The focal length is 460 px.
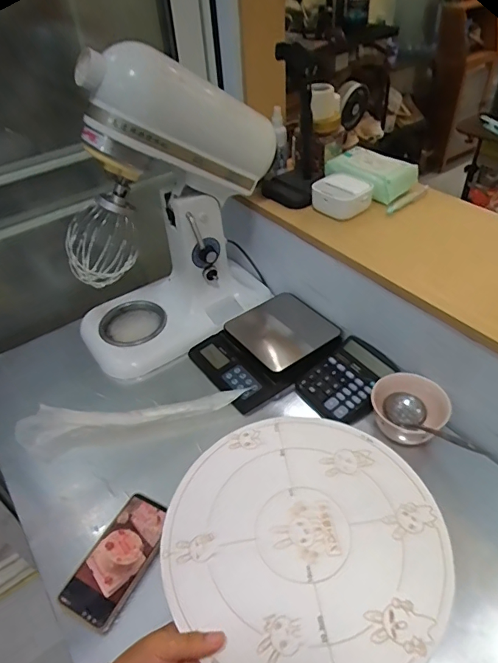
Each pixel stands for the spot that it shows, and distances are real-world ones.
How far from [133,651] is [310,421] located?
0.306 meters

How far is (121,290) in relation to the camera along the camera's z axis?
39.99 inches

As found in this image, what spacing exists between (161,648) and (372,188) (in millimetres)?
744

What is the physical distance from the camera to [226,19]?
843 mm

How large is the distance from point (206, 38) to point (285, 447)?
0.755 metres

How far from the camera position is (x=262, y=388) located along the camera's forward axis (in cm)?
78.9

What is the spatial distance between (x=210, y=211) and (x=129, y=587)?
603mm

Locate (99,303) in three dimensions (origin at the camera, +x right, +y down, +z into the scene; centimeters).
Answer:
(-32.7, -6.2, 99.5)

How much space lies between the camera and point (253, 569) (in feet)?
1.491

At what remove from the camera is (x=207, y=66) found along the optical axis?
2.869 ft

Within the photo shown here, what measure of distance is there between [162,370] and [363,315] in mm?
392

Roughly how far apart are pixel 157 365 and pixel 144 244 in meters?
0.247

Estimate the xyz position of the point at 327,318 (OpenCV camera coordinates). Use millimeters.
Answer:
(146, -25, 853)

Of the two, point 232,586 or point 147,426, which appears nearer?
point 232,586

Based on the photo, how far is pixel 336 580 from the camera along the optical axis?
44.1cm

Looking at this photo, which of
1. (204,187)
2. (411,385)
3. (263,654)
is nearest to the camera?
(263,654)

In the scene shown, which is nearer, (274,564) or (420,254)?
(274,564)

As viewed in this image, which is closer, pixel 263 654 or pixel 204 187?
pixel 263 654

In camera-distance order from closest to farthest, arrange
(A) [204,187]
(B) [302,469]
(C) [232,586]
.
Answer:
(C) [232,586], (B) [302,469], (A) [204,187]

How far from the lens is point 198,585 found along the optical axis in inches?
17.54

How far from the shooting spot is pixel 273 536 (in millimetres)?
476

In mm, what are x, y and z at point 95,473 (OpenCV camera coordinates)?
(-256, 237, 758)

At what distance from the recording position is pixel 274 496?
506 millimetres
